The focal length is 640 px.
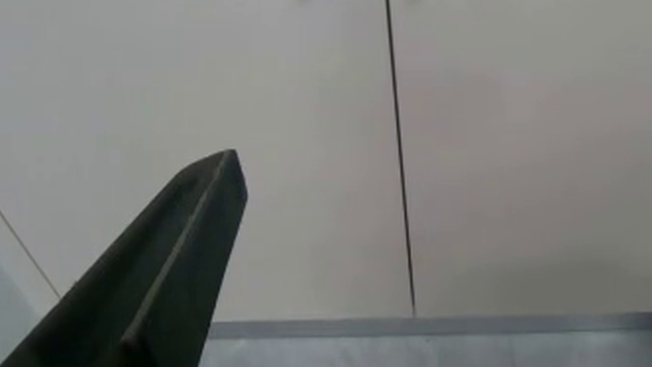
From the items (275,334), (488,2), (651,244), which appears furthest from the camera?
(275,334)

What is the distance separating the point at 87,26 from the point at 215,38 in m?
0.085

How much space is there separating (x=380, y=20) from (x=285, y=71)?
0.263ft

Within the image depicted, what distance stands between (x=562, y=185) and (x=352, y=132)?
0.602ft

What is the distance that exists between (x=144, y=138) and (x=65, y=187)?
3.88 inches

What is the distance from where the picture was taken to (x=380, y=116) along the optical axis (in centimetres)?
49.0

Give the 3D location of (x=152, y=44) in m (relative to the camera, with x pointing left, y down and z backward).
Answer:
(0.118, -0.097, -0.471)

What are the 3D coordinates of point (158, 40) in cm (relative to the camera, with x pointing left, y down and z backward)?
(11.3, -9.9, -46.8)

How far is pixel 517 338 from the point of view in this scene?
0.726 meters

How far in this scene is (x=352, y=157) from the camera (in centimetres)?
52.3

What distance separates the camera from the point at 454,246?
1.897 feet

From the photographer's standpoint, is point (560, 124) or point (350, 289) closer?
point (560, 124)

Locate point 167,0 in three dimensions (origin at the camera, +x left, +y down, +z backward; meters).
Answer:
(0.102, -0.121, -0.446)

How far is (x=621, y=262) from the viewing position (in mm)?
577

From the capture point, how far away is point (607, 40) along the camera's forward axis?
42.6cm

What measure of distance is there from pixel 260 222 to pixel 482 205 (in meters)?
0.200

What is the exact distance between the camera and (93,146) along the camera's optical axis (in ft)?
1.788

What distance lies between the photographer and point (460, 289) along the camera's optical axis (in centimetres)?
62.3

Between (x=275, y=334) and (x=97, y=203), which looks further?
(x=275, y=334)

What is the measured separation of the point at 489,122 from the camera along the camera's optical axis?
19.01 inches

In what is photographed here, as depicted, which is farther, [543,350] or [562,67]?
[543,350]

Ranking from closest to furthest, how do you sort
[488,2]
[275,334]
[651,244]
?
[488,2] < [651,244] < [275,334]

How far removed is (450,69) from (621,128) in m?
0.148
